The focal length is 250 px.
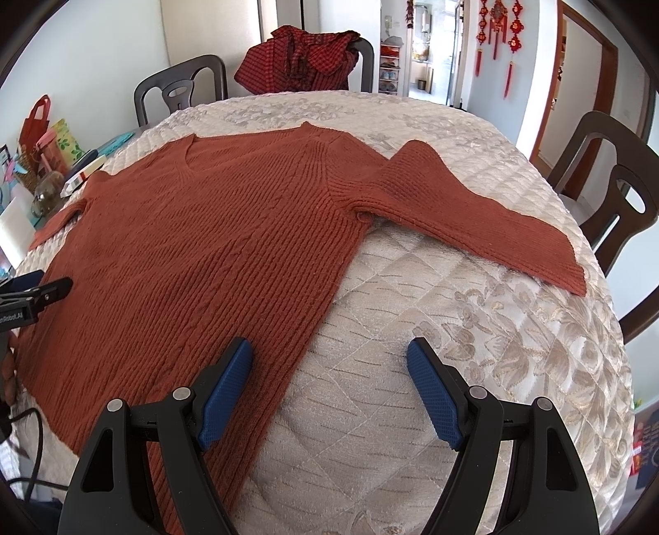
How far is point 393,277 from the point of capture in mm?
148

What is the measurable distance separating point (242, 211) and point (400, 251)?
118 millimetres

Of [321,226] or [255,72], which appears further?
[255,72]

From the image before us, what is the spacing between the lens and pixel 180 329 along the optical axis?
4.72 inches

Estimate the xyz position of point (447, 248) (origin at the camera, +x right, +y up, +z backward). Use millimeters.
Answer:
(82, 20, -160)

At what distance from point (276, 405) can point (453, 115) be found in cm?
55.8

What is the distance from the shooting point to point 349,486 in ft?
0.261

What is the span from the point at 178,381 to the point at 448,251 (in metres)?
0.179

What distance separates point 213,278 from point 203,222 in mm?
62

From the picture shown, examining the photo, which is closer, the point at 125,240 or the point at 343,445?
the point at 343,445

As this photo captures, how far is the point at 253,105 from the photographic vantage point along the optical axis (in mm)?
445

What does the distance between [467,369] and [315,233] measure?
12.0 cm

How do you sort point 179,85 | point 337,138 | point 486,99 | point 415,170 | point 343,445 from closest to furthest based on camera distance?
point 343,445
point 415,170
point 337,138
point 179,85
point 486,99

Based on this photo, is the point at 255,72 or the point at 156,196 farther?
the point at 255,72

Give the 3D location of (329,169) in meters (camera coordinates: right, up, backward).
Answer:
(0.002, 0.093, -0.207)

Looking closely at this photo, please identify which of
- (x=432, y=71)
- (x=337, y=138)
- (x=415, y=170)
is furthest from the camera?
(x=432, y=71)

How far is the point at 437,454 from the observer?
85 mm

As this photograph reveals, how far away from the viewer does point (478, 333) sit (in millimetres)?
121

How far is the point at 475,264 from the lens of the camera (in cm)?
15.2

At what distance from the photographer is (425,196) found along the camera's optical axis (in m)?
0.171

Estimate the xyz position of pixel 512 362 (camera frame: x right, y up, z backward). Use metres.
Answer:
(0.103, -0.048, -0.108)

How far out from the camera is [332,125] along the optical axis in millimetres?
315

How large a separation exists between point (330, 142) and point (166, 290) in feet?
0.717
